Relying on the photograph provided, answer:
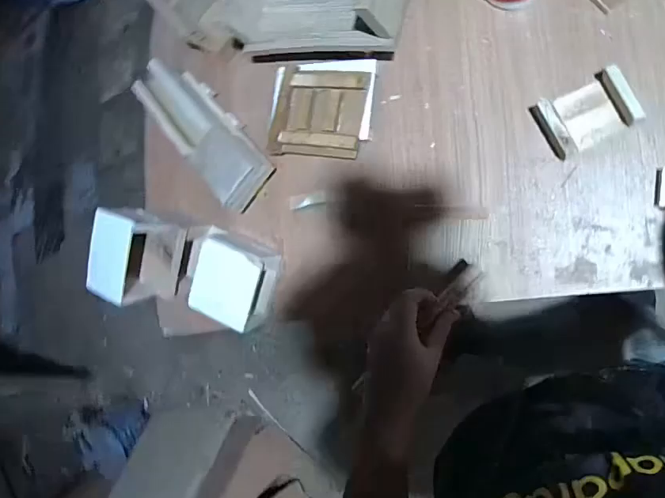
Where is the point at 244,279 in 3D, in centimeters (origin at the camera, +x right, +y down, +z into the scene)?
(-11.9, 3.7, 64.9)

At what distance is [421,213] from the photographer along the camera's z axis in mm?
637

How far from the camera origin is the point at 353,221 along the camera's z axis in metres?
0.676

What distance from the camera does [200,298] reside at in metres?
0.688

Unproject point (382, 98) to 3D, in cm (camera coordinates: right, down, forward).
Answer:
(5.8, -20.9, 65.4)

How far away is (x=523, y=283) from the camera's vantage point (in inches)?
23.13

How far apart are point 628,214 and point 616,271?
7.7 centimetres

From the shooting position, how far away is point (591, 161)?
0.550 m

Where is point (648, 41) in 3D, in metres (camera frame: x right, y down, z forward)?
(0.389, -0.302, 0.514)

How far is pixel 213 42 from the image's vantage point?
761mm

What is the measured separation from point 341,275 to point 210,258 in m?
0.188

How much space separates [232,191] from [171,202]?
19.4 centimetres

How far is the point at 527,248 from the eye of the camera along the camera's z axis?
1.929 ft

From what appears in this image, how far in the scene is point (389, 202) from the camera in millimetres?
653

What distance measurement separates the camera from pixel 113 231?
0.622m
